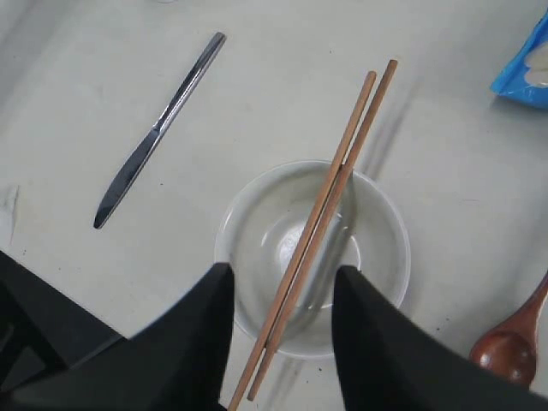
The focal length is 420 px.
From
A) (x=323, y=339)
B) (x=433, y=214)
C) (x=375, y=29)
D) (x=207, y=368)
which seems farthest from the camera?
(x=375, y=29)

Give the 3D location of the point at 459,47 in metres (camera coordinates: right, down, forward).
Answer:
(0.155, -0.117, 0.354)

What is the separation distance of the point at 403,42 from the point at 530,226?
180 mm

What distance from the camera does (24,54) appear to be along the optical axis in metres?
0.451

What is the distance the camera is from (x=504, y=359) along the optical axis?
26.5 centimetres

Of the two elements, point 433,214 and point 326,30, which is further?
point 326,30

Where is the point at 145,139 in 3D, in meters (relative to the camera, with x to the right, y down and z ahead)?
(-0.117, -0.044, 0.387)

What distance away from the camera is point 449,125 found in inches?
13.24

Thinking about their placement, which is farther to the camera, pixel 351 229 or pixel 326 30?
pixel 326 30

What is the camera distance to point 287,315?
261 millimetres

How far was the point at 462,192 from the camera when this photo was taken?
1.046 ft

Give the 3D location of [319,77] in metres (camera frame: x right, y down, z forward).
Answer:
(0.041, -0.098, 0.372)

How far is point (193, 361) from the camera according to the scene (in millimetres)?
70

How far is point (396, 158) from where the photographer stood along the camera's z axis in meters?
0.337

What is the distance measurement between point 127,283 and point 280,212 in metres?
0.142

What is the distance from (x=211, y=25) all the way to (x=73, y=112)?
0.159 metres

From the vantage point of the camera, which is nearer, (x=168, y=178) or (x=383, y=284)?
(x=383, y=284)

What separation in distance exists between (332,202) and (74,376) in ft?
0.749

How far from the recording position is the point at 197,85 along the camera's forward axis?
39.5 cm

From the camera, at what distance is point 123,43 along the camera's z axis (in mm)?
427

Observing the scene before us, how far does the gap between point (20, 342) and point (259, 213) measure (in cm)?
38.1

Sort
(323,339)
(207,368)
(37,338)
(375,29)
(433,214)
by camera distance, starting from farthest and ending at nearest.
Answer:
1. (37,338)
2. (375,29)
3. (433,214)
4. (323,339)
5. (207,368)

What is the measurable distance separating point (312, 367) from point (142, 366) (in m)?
0.263
